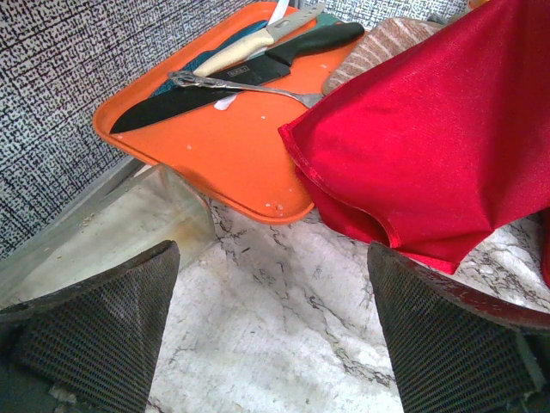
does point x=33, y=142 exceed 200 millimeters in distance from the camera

yes

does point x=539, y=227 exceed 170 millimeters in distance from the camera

yes

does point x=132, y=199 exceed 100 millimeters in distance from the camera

yes

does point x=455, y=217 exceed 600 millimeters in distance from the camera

no

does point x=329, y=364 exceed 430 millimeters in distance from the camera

no

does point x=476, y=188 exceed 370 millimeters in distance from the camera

no

